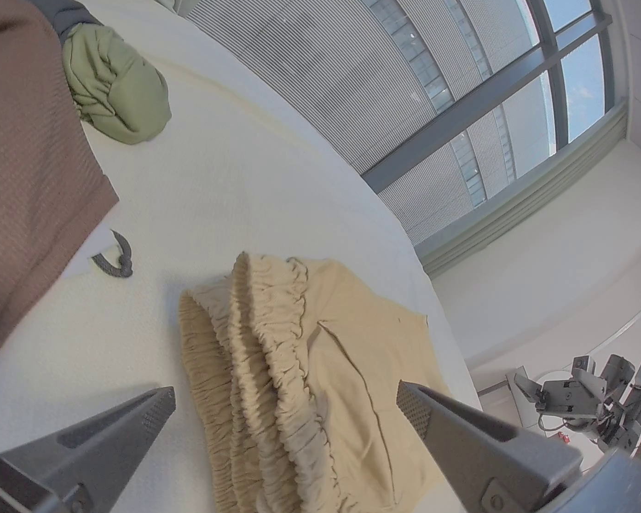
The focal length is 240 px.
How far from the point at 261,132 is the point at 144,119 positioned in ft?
0.80

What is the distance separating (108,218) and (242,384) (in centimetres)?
11.2

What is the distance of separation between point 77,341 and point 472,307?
222.7 centimetres

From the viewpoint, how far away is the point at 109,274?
0.09m

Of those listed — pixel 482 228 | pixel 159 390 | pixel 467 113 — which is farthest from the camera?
pixel 482 228

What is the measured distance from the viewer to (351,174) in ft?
3.21

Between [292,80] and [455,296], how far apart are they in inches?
76.64

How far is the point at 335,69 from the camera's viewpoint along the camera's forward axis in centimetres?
100.2

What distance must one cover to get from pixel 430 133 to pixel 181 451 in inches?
63.53

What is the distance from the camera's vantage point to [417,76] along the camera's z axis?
1.08 m

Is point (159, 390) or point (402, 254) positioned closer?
point (159, 390)

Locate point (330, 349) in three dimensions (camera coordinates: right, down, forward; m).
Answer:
(0.007, 0.053, 0.131)

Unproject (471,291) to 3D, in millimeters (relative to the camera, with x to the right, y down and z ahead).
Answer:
(1264, 272, 1845)

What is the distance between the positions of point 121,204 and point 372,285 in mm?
331

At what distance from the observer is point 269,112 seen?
0.48m

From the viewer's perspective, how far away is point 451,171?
1.47 metres

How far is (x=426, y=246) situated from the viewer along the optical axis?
179.2cm

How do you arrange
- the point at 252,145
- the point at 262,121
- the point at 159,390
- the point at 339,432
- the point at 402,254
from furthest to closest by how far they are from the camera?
the point at 402,254
the point at 262,121
the point at 252,145
the point at 339,432
the point at 159,390

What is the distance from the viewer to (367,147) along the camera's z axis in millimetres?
1369

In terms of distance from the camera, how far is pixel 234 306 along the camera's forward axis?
0.08 metres

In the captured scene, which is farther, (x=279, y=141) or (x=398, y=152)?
(x=398, y=152)

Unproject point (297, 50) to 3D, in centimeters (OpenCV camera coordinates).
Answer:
(-6.9, -94.3, 89.9)

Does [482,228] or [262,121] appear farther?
[482,228]
